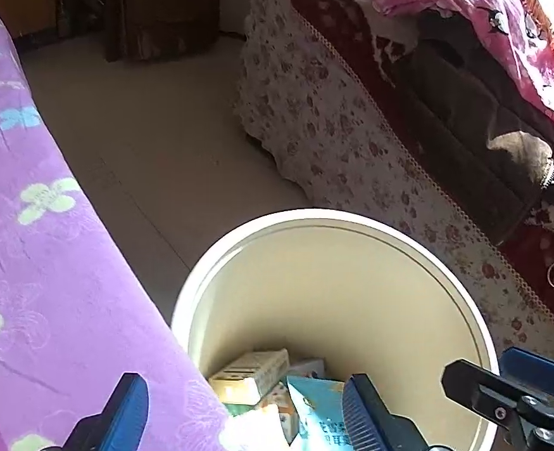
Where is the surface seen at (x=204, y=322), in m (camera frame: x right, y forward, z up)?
(-0.058, 0.300, -0.077)

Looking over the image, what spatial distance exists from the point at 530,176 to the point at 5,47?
2.153 feet

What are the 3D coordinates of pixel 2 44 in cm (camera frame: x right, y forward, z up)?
(-30.8, 33.6, 22.8)

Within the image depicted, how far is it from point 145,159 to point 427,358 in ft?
2.54

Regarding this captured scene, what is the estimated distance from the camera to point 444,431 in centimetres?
28.7

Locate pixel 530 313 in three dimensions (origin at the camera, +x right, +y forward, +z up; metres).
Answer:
(0.377, 0.476, -0.113)

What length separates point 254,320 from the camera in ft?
1.33

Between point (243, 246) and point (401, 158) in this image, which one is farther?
point (401, 158)

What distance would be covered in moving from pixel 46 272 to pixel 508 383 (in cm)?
21.2

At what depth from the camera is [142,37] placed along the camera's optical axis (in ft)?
3.82

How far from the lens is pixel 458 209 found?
514 millimetres

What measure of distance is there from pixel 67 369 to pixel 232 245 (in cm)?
18.0

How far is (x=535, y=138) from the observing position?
1.441 ft

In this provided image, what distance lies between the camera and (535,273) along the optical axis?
438 millimetres

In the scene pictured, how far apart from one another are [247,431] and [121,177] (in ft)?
2.18

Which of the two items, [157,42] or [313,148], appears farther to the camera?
[157,42]

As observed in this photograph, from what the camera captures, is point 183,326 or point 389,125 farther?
point 389,125

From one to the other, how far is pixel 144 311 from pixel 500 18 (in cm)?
53.8

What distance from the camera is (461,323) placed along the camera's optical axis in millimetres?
315

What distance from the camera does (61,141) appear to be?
34.89 inches

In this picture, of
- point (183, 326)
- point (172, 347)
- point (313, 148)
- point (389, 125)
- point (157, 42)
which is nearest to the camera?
point (172, 347)

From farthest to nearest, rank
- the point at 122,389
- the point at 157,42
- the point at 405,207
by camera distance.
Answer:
the point at 157,42 → the point at 405,207 → the point at 122,389

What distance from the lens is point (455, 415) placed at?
286 mm
